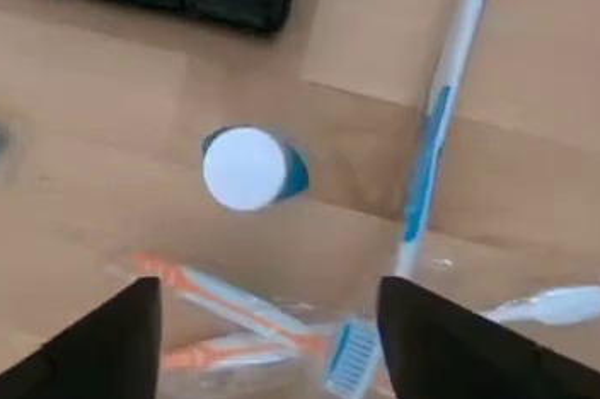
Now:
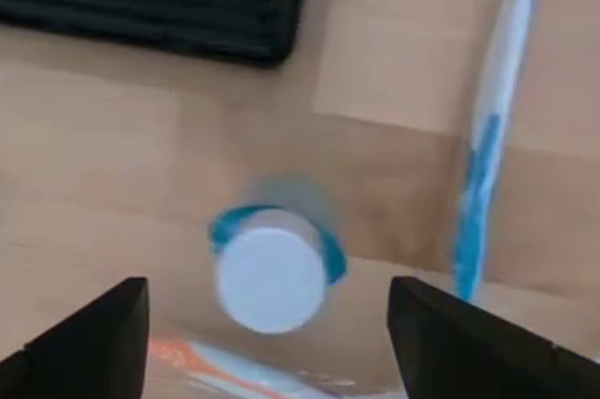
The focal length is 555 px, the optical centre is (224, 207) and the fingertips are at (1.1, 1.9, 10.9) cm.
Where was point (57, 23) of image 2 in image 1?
out of view
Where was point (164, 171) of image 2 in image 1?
[170, 120]
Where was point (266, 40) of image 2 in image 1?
[262, 8]
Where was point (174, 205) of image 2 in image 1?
[177, 150]
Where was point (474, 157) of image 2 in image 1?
[428, 125]
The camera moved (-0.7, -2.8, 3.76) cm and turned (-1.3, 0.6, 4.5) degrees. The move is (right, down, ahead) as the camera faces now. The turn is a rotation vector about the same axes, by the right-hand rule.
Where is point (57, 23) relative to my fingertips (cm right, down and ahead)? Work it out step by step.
In image 1: out of view, so can't triangulate
Depth ≈ 19.2 cm
Right of the camera = (x − centre x) × depth ÷ focal length = (57 − 224) × 19.2 ÷ 555 = -5.8 cm
Down from the camera = (y − centre y) × depth ÷ focal length = (23 − 207) × 19.2 ÷ 555 = -6.4 cm
From the fingertips = (right, down, depth) − fingertips = (-5.8, -6.4, 19.2) − (1.1, 1.9, 10.9) = (-6.9, -8.3, 8.3) cm
Between the fingers? no
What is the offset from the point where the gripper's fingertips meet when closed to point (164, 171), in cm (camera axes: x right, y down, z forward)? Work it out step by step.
In image 1: (170, 120)
Lens distortion: small
Without the rotation = (170, 120) rotated by (1.3, -0.6, -4.5) degrees = (157, 112)
Parallax in y = 112 − 171 = -59 px
Pixels from centre = 112 − 207 = -95 px
Depth = (focal length × move down − pixels from centre × move ahead) ÷ parallax = (555 × (-2.8) − (-95) × 3.76) ÷ (-59) = (-1554 − (-357.2)) ÷ (-59) = -1196.8 ÷ (-59) = 20.3 cm
Right of the camera = (x − centre x) × depth ÷ focal length = (164 − 224) × 20.3 ÷ 555 = -2.2 cm
Down from the camera = (y − centre y) × depth ÷ focal length = (171 − 207) × 20.3 ÷ 555 = -1.3 cm
From the fingertips = (right, down, depth) − fingertips = (-2.2, -1.3, 20.3) − (1.1, 1.9, 10.9) = (-3.3, -3.2, 9.4) cm
Between the fingers? no
